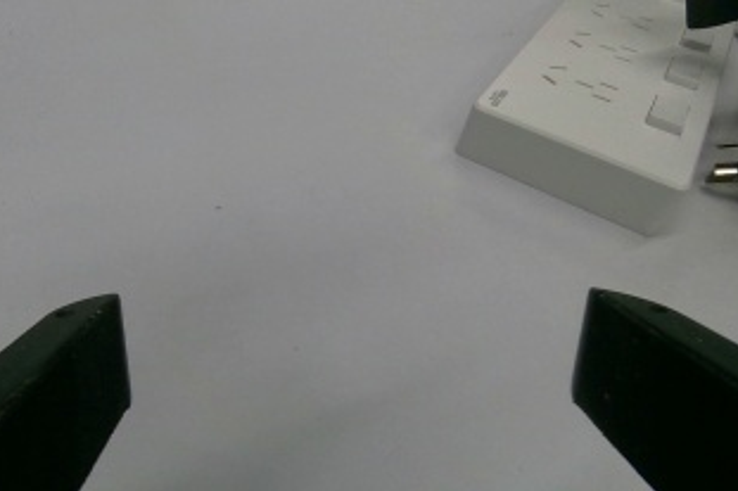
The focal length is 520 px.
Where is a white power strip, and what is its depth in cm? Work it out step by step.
Pixel: (587, 122)
Opposite edges: (518, 56), (703, 136)
Span in pixels = sqrt((703 - 518)^2 + (136 - 56)^2) = 202 px
Actual span: about 8.3 cm
Distance from the camera = focal length * actual span / span in pixels = 520 * 8.3 / 202 = 21.4 cm
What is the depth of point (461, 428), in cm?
14.9
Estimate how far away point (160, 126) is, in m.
0.228
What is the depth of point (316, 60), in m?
0.272
